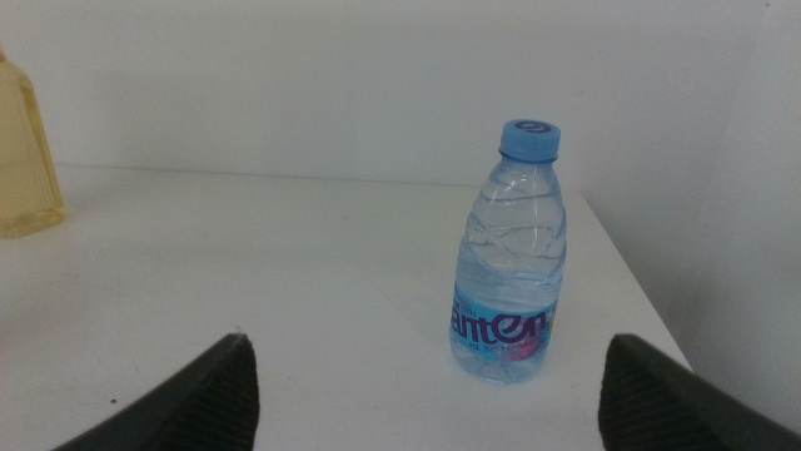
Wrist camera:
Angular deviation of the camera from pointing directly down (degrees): 62
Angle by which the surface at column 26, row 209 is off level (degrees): 88
